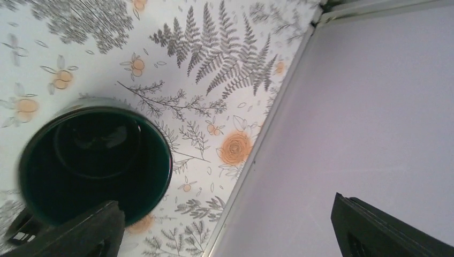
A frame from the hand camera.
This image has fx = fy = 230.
**how much to nudge the hand left or right for the dark green mug
[inches]**
Left by 5.1 inches

**Along the gripper's axis, how far is the dark green mug ahead of the jaws (inches)?**
~4.4 inches

